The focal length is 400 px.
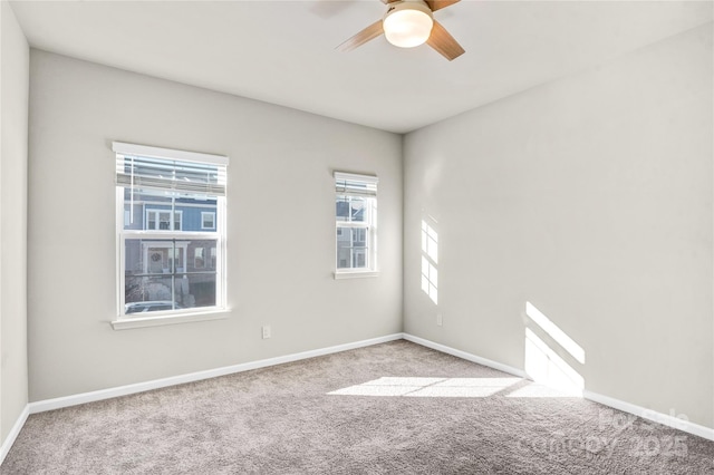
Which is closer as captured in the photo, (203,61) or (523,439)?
(523,439)

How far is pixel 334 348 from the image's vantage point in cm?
444

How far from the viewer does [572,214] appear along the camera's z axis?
330 cm

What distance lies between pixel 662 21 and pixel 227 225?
3.61 m

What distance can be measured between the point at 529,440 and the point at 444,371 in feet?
4.37

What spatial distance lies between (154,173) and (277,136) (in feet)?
4.05

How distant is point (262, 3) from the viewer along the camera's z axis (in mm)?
2377

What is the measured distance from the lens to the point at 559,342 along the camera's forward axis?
11.1 feet

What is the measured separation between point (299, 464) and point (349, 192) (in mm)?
2981

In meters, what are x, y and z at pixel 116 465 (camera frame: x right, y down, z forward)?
(-1.34, 1.27, 2.22)

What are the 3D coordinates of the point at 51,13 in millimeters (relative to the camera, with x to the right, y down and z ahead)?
(-1907, -1398, 2490)

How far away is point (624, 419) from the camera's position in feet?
9.18

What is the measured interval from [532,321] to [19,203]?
13.3 ft

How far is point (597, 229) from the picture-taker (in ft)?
10.3

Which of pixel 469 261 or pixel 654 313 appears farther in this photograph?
pixel 469 261

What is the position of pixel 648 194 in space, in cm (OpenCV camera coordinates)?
(207, -31, 283)

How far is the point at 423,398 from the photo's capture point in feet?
10.4

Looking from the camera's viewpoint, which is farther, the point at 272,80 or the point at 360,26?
the point at 272,80

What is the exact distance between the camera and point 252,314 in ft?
12.8

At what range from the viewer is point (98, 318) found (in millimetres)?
3127

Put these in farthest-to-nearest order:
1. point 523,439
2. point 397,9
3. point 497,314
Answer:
point 497,314
point 523,439
point 397,9

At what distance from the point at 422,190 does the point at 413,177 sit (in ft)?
0.75

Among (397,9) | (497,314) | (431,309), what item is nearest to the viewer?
(397,9)
